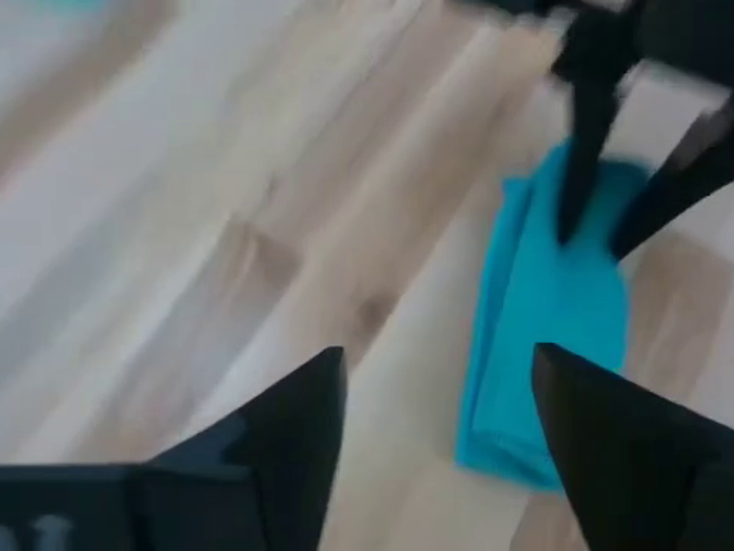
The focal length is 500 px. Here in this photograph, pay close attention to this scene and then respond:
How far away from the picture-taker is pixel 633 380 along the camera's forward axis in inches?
8.30

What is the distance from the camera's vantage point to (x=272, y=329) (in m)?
0.208

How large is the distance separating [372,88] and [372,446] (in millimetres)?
172

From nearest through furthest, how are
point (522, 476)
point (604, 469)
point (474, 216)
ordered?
1. point (604, 469)
2. point (522, 476)
3. point (474, 216)

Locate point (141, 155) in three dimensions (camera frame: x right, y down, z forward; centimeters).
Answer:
(-10.1, -5.4, 22.7)

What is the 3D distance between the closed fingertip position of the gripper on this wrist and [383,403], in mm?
98

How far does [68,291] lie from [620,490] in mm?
206

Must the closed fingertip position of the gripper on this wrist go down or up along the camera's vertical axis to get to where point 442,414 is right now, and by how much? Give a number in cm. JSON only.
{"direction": "down", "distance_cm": 3.6}

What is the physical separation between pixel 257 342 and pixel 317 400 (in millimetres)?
133

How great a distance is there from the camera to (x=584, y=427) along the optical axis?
80 millimetres

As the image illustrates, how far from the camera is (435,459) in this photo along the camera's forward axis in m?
0.194

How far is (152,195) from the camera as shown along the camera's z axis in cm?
22.1

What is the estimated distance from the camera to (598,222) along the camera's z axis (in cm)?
20.5

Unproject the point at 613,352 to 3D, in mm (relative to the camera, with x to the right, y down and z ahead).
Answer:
(98, 31, 192)

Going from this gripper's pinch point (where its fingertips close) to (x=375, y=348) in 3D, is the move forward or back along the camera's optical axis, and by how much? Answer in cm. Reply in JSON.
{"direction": "forward", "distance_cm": 10.0}

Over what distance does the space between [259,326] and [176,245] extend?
0.051m

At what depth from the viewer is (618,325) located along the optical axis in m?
0.195

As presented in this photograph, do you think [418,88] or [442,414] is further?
[418,88]

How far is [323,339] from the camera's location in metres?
0.208

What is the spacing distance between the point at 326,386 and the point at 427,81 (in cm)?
21.3

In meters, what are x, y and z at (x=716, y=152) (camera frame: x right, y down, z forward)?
(0.121, -0.043, 0.165)

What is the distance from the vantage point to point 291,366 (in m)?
0.203

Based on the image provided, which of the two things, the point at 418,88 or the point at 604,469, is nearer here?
the point at 604,469

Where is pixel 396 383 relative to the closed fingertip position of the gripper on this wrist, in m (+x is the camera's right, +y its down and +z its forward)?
(-0.003, 0.024, 0.095)

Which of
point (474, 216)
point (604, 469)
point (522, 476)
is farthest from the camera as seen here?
point (474, 216)

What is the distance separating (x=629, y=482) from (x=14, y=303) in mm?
219
